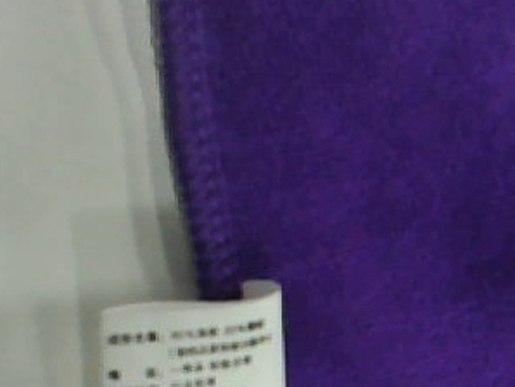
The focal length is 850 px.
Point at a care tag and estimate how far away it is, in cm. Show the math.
Pixel: (192, 377)
Edge pixels: (102, 382), (284, 365)
Size in the image = √((284 − 102)² + (382 − 365)²) = 183 px
True size ≈ 2.7 cm
Depth = focal length × true size ÷ size in the image = 850 × 2.7 ÷ 183 = 12.5 cm
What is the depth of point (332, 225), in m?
0.133
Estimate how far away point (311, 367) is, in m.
0.139
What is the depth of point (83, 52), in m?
0.112
